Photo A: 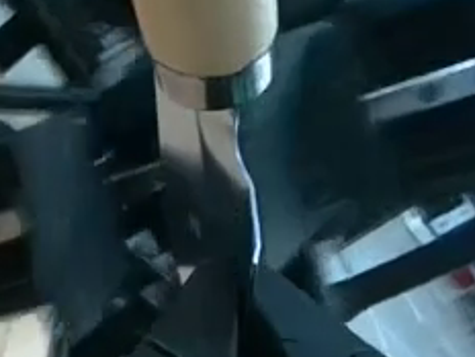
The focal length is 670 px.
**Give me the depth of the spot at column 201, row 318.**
Roughly 82mm

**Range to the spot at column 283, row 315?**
Roughly 84mm

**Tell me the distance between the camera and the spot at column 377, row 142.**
Roughly 205mm

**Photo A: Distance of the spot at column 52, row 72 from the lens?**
Roughly 764mm

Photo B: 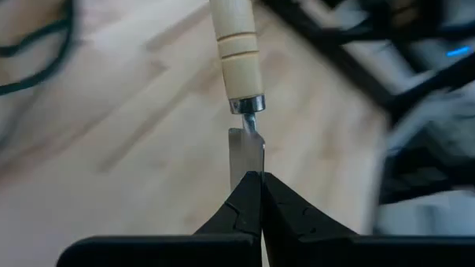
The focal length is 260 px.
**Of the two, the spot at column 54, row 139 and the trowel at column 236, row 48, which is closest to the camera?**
The trowel at column 236, row 48

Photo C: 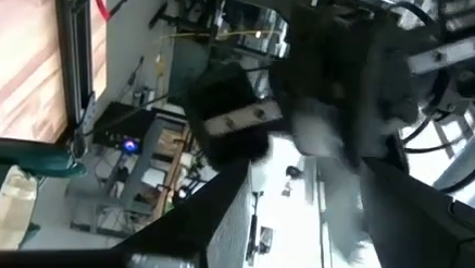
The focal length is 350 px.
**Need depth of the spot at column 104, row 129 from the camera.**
Roughly 3685mm

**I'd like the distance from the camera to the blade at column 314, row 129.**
Roughly 201mm

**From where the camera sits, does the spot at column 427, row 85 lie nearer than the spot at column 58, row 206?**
Yes

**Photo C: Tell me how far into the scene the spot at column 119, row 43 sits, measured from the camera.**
Roughly 3552mm

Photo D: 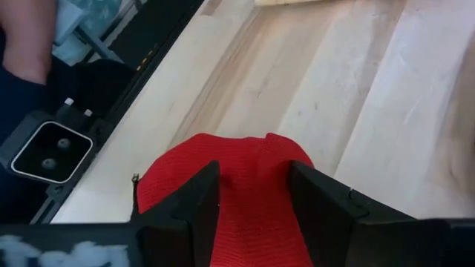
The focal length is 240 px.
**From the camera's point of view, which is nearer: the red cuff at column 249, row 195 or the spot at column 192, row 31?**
The red cuff at column 249, row 195

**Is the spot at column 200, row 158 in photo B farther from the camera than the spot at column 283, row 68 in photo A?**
Yes

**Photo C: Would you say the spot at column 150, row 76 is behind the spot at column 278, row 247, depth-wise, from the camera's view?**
Yes

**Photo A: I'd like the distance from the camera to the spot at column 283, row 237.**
Roughly 198mm

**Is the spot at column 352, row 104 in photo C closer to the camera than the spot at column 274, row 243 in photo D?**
No

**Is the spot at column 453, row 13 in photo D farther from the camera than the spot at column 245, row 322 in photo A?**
Yes

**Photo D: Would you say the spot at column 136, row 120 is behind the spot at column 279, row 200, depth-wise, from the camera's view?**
Yes

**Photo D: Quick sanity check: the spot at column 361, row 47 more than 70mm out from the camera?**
Yes

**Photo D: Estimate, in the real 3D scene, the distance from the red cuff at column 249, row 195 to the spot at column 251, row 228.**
Roughly 14mm

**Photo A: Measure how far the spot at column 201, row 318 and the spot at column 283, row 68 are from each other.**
Roughly 122mm

